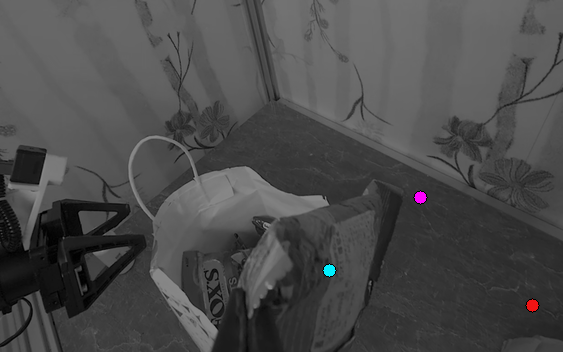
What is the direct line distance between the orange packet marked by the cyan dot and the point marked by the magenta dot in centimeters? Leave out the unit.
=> 59.4
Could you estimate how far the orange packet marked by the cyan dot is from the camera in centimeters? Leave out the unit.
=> 11.2
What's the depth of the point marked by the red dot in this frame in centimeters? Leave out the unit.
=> 52.4
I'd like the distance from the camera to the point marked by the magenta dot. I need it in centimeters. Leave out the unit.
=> 65.3
